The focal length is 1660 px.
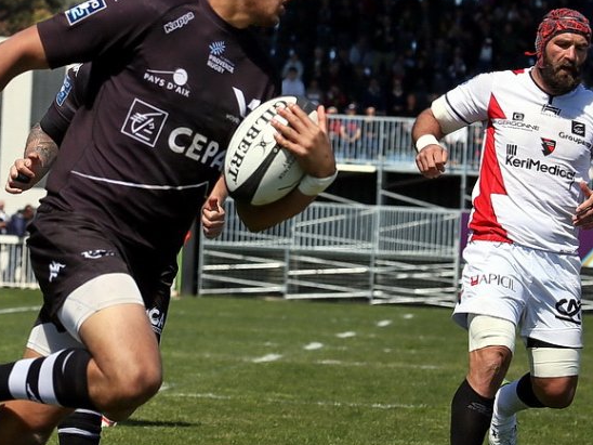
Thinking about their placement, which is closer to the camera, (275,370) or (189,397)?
(189,397)

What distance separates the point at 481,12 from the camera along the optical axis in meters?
39.1

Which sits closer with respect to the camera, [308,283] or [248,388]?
[248,388]

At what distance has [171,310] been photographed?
26969mm

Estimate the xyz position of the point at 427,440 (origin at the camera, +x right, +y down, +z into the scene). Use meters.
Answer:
(0.82, 1.36, 10.32)

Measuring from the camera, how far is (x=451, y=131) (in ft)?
26.4

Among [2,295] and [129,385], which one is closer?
[129,385]

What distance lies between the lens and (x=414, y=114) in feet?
121

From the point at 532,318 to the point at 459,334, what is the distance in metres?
15.7

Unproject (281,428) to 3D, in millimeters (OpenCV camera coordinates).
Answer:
(-94, 1321, 10632)

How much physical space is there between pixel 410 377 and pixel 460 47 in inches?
926

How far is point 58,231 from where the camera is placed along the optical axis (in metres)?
5.29

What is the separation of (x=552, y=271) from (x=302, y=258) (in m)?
27.4

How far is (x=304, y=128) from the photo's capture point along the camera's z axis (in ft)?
17.0

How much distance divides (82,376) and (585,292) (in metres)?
29.7

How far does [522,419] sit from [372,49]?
27133 millimetres

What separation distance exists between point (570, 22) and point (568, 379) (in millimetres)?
1647

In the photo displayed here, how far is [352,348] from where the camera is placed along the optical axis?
19.4 meters

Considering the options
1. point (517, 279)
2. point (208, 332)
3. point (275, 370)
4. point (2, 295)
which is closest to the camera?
point (517, 279)

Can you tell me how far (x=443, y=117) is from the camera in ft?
26.1

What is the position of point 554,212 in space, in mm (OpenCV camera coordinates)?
(1196, -45, 7658)

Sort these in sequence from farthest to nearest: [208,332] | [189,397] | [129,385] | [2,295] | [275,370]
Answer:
[2,295], [208,332], [275,370], [189,397], [129,385]

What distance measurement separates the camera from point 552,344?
7591 millimetres
